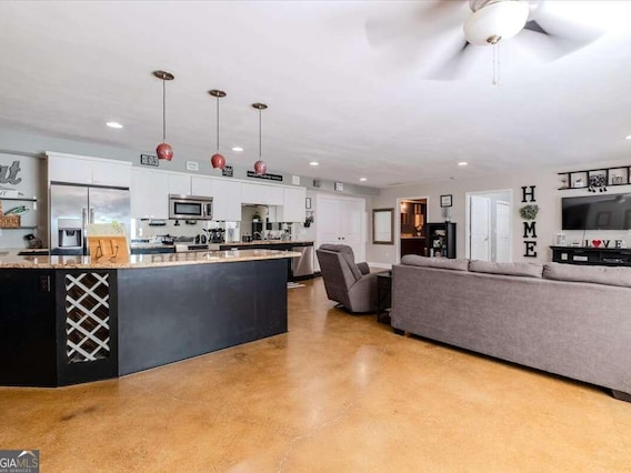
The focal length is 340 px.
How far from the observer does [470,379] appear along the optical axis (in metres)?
2.63

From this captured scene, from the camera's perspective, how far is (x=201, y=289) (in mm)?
3184

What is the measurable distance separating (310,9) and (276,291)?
267 centimetres

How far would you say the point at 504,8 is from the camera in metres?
1.45

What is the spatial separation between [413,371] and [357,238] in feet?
22.3

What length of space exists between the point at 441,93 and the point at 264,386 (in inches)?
114

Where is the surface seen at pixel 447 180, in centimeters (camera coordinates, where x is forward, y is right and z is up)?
(795, 314, 134)

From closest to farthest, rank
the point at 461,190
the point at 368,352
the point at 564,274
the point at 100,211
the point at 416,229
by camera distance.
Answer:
the point at 564,274
the point at 368,352
the point at 100,211
the point at 461,190
the point at 416,229

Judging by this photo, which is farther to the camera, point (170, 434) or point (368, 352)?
point (368, 352)

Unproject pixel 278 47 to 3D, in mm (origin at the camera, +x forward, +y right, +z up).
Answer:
(2292, -249, 1280)

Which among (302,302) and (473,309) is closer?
(473,309)

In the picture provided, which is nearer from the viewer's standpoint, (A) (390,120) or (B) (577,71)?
(B) (577,71)

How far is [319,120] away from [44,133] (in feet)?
11.7

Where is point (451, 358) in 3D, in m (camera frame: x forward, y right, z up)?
(3.05, 1.25, -1.11)

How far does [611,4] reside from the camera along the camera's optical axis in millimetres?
1782

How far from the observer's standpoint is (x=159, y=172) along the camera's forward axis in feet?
18.4

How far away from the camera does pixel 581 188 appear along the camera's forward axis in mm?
6128

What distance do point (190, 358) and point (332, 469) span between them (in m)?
1.90

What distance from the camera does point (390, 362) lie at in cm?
296

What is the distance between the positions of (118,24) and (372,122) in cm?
253

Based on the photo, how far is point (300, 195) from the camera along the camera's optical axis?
755cm

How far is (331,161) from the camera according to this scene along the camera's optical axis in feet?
19.5

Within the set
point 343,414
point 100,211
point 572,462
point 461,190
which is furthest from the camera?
point 461,190
